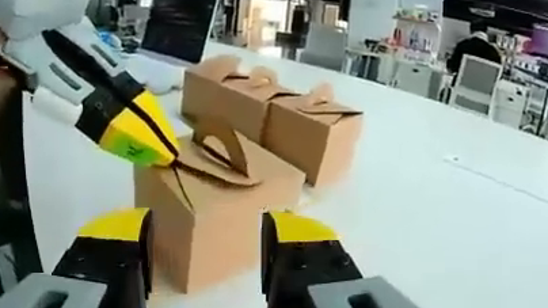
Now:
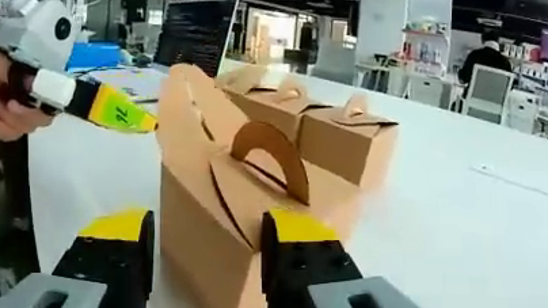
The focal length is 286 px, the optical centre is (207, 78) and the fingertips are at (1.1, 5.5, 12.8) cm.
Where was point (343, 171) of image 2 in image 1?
[302, 158]
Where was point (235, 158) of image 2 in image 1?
[195, 142]
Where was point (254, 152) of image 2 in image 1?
[209, 139]
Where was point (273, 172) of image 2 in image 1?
[223, 155]
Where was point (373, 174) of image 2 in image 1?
[336, 162]
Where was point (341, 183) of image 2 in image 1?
[284, 167]
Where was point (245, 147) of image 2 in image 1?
[203, 134]
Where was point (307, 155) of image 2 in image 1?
[269, 142]
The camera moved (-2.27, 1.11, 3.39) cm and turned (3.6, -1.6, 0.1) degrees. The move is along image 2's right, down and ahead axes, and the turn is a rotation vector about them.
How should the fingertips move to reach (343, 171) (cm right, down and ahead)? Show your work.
Match in image 1: (302, 158)
Lens distortion: too large to triangulate
Depth ~ 27.8 cm
Right of the camera ~ 15.0 cm
Down from the camera ~ 10.3 cm
Offset = (right, down, depth) - fingertips = (15.0, 10.3, 27.8) - (1.1, 5.5, 12.8) = (13.9, 4.8, 15.0) cm
Would closing now pinch that exact spot? no
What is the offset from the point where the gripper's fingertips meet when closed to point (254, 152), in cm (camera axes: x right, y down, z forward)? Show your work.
Match in image 1: (209, 139)
Lens distortion: small
Without the rotation = (209, 139) rotated by (-3.6, 1.6, -0.1) degrees = (217, 158)
Shift in x = 217 - 254 = -37 px
Pixels from centre = 217 - 207 = 10 px
Depth = (focal length * move right - pixels from centre * move ahead) / shift = (286 * (-2.27) - 10 * 3.39) / (-37) = (-649.22 - 33.9) / (-37) = -683.12 / (-37) = 18.5 cm
Right of the camera = (x - centre x) * depth / focal length = (254 - 207) * 18.5 / 286 = 3.0 cm
Down from the camera = (y - centre y) * depth / focal length = (152 - 78) * 18.5 / 286 = 4.8 cm
Offset = (right, down, depth) - fingertips = (3.0, 4.8, 18.5) - (1.1, 5.5, 12.8) = (1.9, -0.7, 5.7) cm
Would closing now pinch that exact spot? no
